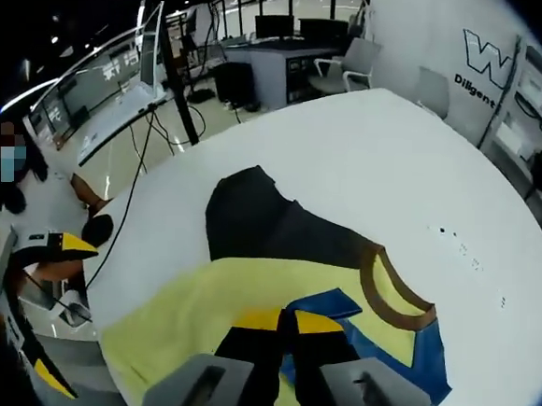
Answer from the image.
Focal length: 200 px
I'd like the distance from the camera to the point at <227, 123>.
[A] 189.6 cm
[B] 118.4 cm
A

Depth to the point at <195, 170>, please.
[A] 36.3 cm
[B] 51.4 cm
A

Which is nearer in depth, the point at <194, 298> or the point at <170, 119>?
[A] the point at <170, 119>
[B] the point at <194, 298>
B

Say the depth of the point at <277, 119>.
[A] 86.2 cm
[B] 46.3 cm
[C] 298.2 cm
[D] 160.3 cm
B

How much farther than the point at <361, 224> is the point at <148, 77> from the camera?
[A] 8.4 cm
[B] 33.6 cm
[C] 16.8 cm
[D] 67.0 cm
A

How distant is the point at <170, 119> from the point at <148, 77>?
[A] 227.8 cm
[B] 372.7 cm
A

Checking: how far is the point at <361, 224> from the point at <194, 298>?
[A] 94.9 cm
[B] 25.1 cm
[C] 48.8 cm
B

